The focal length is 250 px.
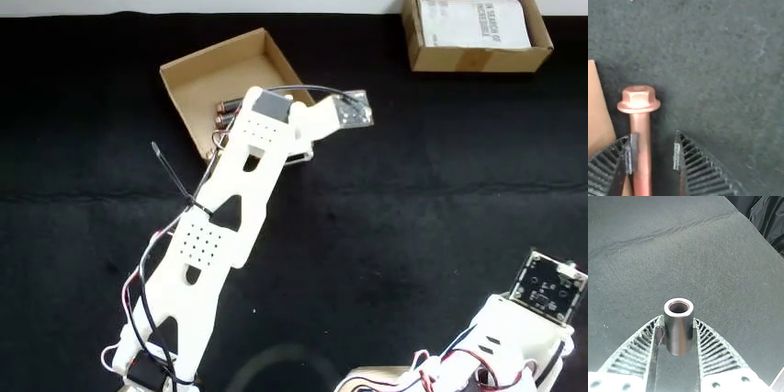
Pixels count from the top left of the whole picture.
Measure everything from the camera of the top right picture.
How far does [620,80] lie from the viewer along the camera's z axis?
144 mm

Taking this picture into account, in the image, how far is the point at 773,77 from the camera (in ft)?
0.438

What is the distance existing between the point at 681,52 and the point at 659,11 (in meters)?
0.025

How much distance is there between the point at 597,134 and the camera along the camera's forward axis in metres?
0.132

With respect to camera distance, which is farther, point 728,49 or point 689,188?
point 728,49

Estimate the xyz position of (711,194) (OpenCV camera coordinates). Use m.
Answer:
(0.009, 0.033, 0.088)

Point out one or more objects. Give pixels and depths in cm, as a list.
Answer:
- copper bolt (641, 132): 12.4 cm

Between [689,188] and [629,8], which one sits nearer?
[689,188]

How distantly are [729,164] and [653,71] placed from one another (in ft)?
0.227

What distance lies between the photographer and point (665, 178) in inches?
6.30

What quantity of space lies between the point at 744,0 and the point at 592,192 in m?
0.107

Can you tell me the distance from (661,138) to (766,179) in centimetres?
6.4

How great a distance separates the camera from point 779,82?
13.4 cm

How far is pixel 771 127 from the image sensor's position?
0.141 meters

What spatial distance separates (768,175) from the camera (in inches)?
5.89

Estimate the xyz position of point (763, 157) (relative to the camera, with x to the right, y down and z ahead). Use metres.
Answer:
(0.043, 0.033, 0.147)

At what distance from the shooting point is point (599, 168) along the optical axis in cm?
9.5
